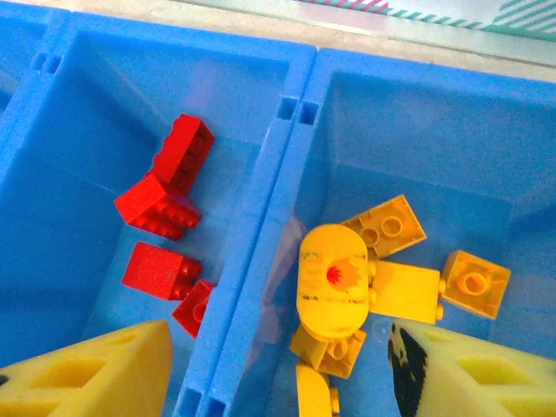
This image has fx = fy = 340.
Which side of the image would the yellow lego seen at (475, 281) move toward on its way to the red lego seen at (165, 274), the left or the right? Left.
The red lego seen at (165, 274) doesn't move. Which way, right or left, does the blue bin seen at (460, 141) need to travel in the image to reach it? Left.
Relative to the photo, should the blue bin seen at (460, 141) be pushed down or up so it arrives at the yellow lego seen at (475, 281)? Down.
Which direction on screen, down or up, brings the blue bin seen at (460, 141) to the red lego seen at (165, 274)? Down.
